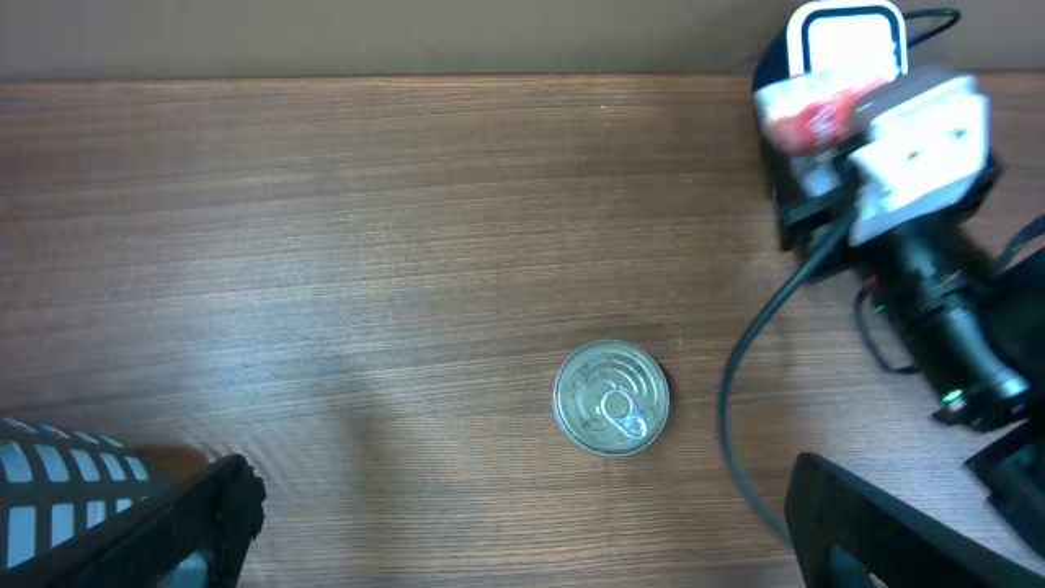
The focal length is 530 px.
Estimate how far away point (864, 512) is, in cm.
7.3
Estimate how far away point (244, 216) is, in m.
0.406
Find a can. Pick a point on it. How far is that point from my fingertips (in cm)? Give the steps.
Where the fingertips would meet: pixel (518, 482), depth ~ 9.5 cm
Can: pixel (611, 383), depth ~ 34.8 cm
Ahead = object depth - fingertip depth = 34.8 - 9.5 = 25.3 cm
Right of the fingertips ~ 5.8 cm
Down from the fingertips ~ 2.4 cm
Total distance = sqrt(ahead**2 + right**2 + down**2) = sqrt(25.3**2 + 5.8**2 + 2.4**2) = 26.1 cm
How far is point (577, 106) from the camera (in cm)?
44.2
